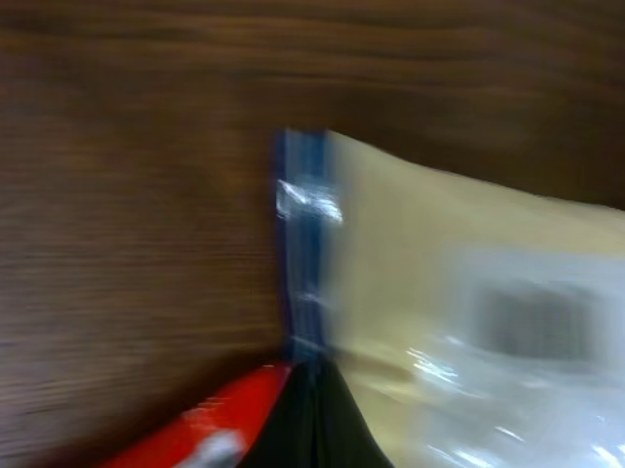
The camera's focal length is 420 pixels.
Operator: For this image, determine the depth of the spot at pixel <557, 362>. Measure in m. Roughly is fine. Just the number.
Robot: 0.13
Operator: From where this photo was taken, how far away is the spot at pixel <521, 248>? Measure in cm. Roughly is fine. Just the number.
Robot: 12
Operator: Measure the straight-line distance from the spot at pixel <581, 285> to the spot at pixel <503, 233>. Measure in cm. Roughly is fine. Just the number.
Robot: 3
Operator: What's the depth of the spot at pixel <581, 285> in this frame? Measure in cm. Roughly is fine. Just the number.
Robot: 12
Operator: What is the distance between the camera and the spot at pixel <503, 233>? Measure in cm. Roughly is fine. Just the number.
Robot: 12
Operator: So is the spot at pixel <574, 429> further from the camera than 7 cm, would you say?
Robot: Yes
